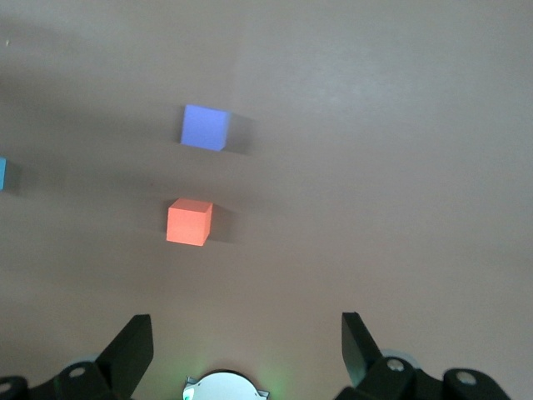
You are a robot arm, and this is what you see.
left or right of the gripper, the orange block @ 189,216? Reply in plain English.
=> Relative to the end effector, the orange block @ 189,216 falls on the left.
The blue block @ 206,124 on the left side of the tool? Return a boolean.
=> true
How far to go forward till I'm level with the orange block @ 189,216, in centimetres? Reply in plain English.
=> Moving straight along its axis, the tool tip reaches the level of the orange block @ 189,216 after 37.2 centimetres.
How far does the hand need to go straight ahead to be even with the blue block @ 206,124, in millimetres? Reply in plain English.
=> Projected onto the approach axis, the distance from the fingertips to the blue block @ 206,124 comes to 346 millimetres.
